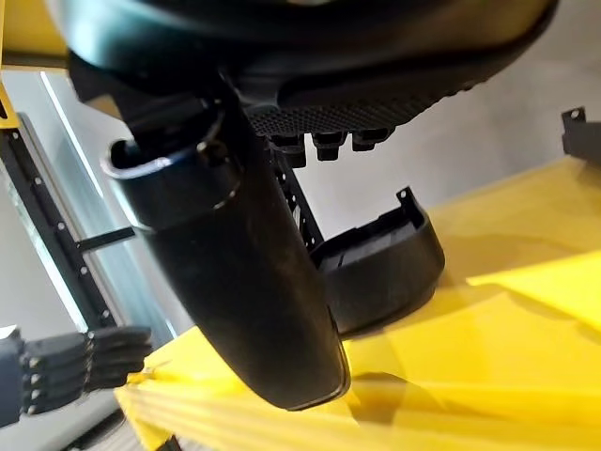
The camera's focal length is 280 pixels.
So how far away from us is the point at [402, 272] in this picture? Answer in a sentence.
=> That's 166 mm.
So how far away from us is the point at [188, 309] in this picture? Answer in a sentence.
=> That's 64 mm.
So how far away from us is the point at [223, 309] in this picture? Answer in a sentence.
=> That's 63 mm.
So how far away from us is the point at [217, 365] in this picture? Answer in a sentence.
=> That's 250 mm.
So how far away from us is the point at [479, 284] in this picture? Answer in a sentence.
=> That's 157 mm.
